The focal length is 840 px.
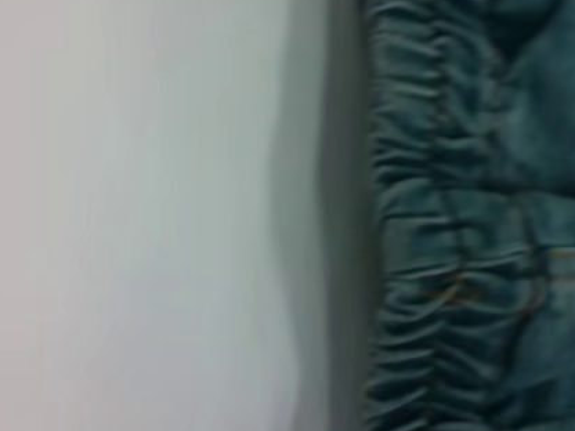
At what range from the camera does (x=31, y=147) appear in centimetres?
17.0

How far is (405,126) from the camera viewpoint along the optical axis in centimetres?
22.3

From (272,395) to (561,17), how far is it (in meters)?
0.145

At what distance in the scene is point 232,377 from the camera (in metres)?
0.195

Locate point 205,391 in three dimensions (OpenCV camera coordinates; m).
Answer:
(-0.018, 0.040, 0.190)

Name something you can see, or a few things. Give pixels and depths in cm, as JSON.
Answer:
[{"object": "waist", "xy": [434, 288], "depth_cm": 21.9}]

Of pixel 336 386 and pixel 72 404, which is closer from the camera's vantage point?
pixel 72 404

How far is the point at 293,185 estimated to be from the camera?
0.687 ft

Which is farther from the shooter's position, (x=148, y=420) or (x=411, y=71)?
(x=411, y=71)

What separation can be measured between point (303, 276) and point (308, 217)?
0.015 meters

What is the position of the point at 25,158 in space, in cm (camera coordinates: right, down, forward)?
(-5.2, -1.1, 16.9)

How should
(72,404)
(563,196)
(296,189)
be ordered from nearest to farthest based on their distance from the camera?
(72,404) < (296,189) < (563,196)

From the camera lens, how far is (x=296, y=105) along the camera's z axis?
0.212 meters

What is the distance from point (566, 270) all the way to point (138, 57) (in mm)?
139

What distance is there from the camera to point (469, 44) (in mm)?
236

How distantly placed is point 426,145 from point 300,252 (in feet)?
0.156

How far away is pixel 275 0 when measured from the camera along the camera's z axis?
211 mm

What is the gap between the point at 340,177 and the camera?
0.718 ft
